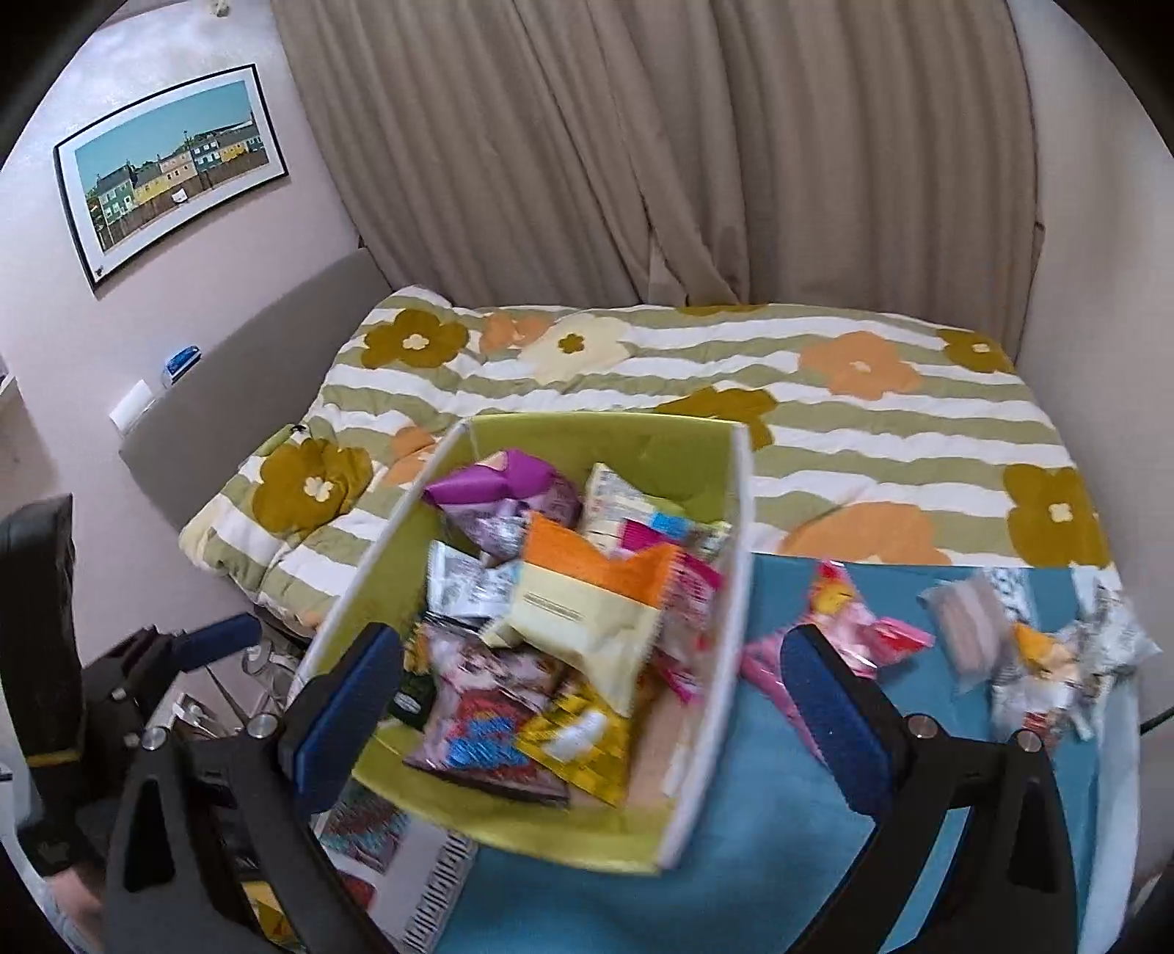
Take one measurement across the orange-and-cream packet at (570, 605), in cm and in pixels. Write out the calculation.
Actual size ≈ 8.5 cm
Edges: (515, 588), (657, 633)
Apparent size = √((657 - 515)² + (633 - 588)²) = 149 px
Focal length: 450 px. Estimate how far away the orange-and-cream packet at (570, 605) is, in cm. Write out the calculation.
Distance from the camera = focal length × actual size / apparent size = 450 × 8.5 / 149 = 25.7 cm
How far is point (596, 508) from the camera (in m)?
0.324
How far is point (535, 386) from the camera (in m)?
0.978
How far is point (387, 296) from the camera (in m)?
1.304
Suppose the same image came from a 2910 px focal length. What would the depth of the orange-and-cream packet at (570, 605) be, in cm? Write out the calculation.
Distance from the camera = focal length × actual size / apparent size = 2910 × 8.5 / 149 = 166.0 cm
